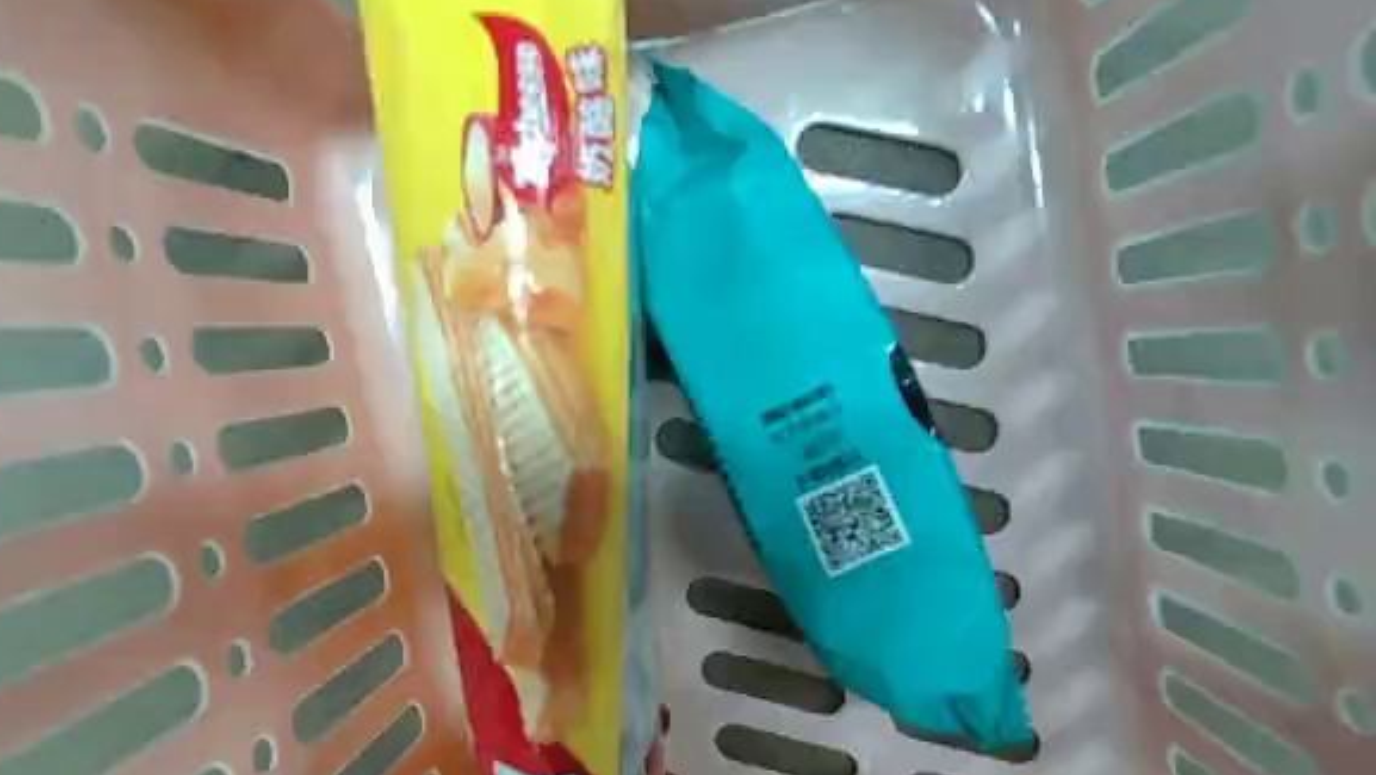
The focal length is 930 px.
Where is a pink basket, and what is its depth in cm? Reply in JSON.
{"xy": [65, 537], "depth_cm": 11.9}
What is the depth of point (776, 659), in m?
0.21
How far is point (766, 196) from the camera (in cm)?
14.8
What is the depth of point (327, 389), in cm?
19.1
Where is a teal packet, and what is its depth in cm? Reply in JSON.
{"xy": [819, 501], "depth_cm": 15.8}
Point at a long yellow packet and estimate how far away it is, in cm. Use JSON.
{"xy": [509, 416], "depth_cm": 10.0}
